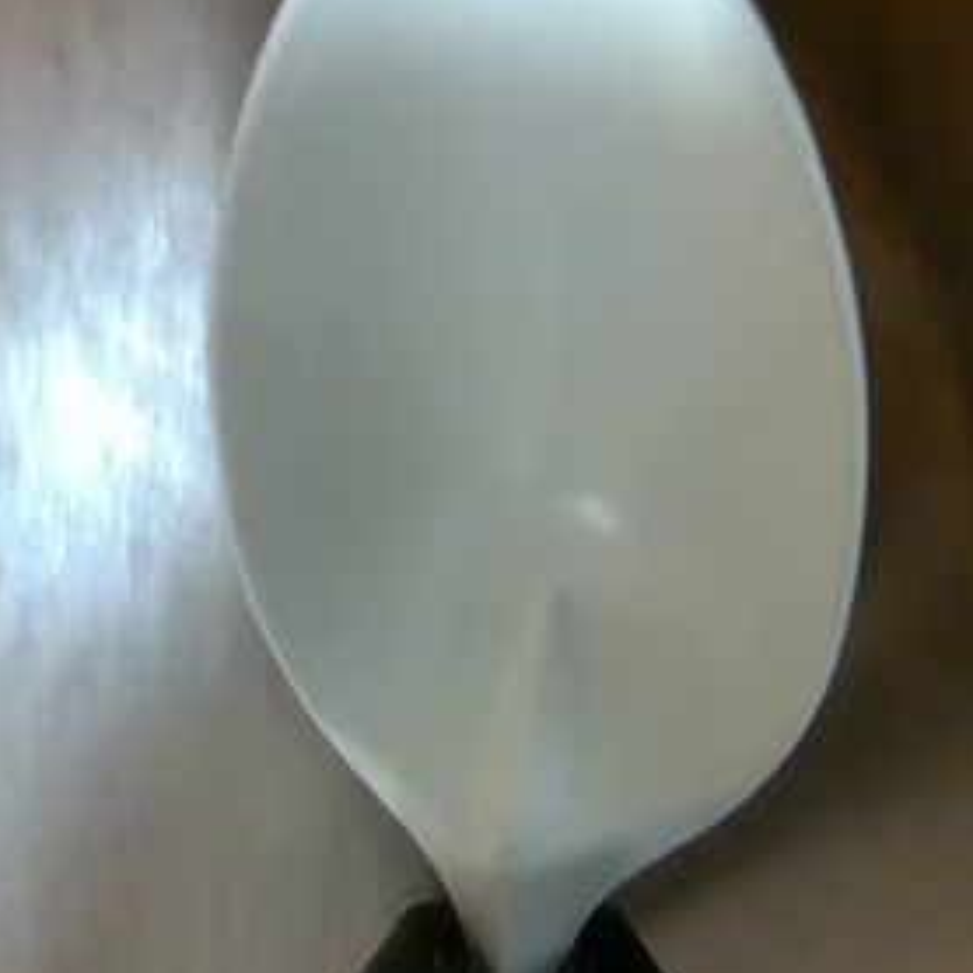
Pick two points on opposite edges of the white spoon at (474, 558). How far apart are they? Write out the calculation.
Actual span ≈ 4.1 cm
Opposite edges: (239, 558), (855, 558)
Span in pixels = 855 − 239 = 616 px
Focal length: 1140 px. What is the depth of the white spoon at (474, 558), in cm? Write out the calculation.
Depth = focal length × actual span / span in pixels = 1140 × 4.1 / 616 = 7.6 cm
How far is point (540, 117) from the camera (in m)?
0.06
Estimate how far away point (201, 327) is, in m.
0.07
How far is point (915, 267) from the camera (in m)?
0.07
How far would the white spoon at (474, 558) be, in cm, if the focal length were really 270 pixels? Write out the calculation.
Depth = focal length × actual span / span in pixels = 270 × 4.1 / 616 = 1.8 cm
